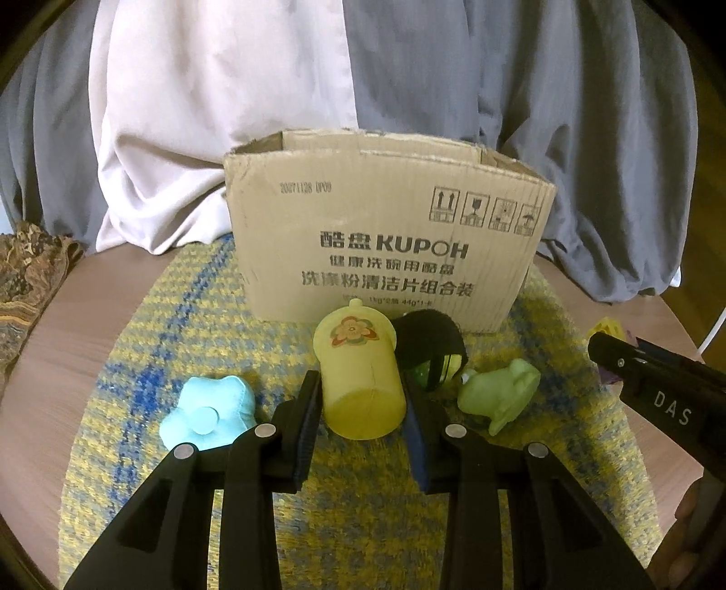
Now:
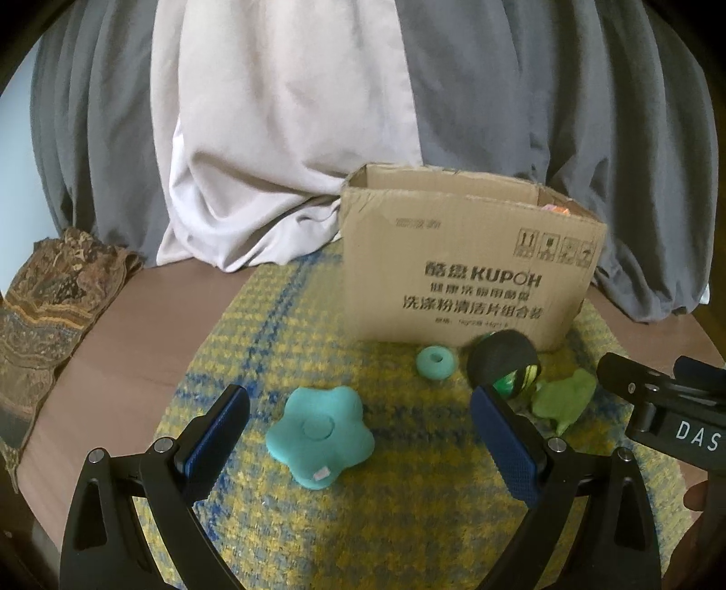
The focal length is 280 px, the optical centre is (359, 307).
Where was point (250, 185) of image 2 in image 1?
[176, 163]
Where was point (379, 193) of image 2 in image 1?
[260, 156]
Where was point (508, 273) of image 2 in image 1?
[424, 242]
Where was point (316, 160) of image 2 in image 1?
[243, 132]
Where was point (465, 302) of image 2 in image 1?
[374, 277]
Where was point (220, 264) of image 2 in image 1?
[148, 247]
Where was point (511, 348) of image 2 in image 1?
[426, 333]
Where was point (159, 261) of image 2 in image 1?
[98, 248]
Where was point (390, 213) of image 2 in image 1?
[273, 178]
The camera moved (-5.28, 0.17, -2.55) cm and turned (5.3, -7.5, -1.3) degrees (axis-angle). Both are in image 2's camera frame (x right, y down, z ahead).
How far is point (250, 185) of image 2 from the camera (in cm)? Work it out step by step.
Match in image 1: (176, 163)
Lens distortion: too large to triangulate
Estimated depth ≈ 38.0 cm
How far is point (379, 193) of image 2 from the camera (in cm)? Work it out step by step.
Match in image 1: (260, 156)
Lens distortion: too large to triangulate
Estimated depth ≈ 18.4 cm
